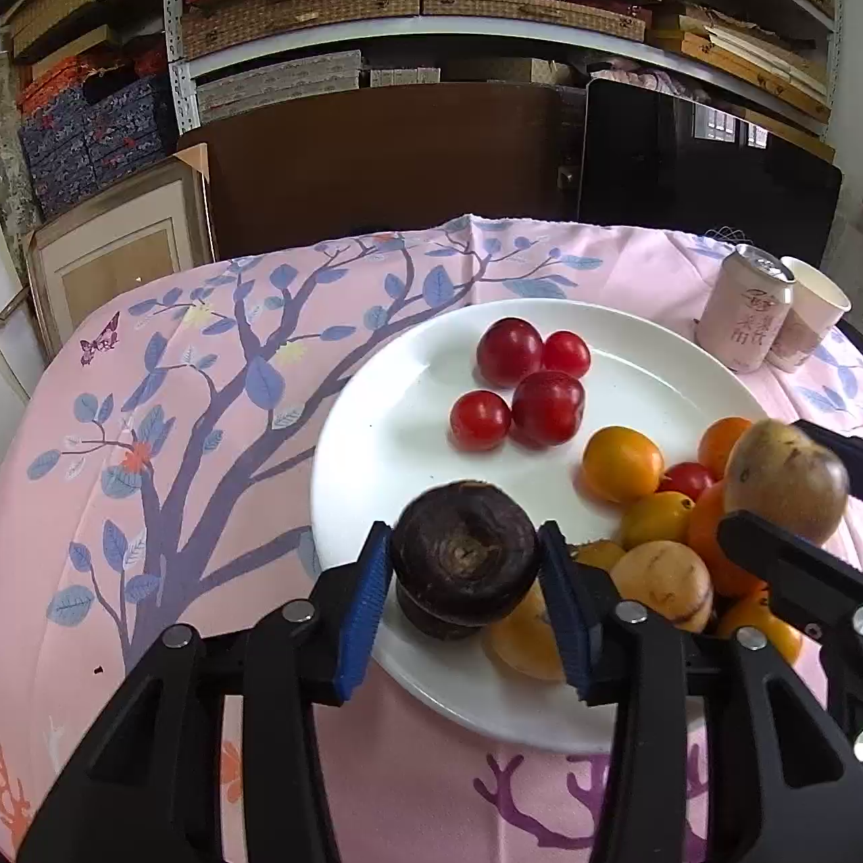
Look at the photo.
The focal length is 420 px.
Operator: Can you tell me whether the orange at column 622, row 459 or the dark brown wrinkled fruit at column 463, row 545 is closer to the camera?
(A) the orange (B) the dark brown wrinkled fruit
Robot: B
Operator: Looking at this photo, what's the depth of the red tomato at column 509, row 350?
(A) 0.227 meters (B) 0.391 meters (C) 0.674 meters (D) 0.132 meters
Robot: A
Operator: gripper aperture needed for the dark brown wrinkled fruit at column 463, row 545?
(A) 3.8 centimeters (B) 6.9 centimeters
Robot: A
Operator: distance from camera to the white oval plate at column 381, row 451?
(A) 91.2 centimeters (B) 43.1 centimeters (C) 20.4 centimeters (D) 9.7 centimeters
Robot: C
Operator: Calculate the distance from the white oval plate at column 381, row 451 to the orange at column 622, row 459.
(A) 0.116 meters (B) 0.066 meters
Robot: A
